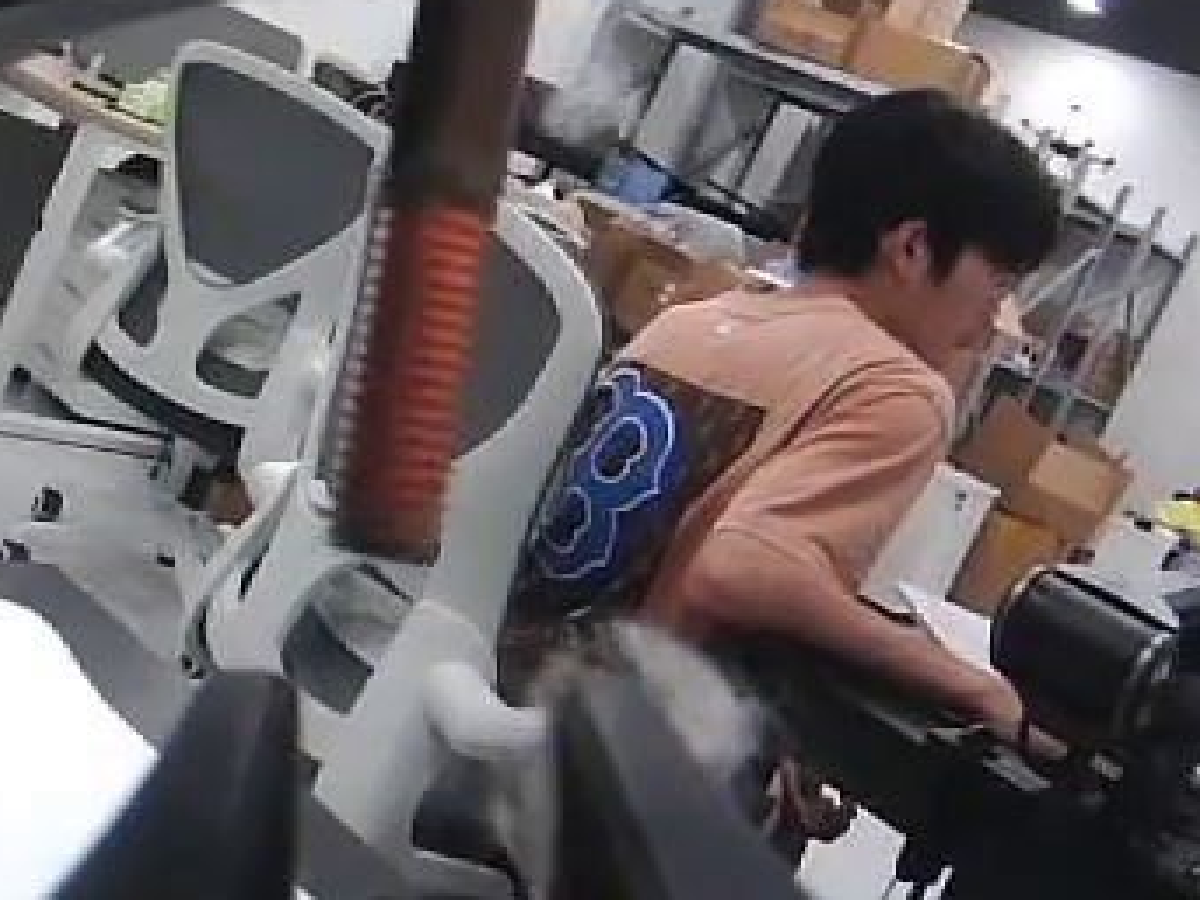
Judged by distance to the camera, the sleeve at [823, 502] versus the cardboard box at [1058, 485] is closer.
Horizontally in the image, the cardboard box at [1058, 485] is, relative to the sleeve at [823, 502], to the right.
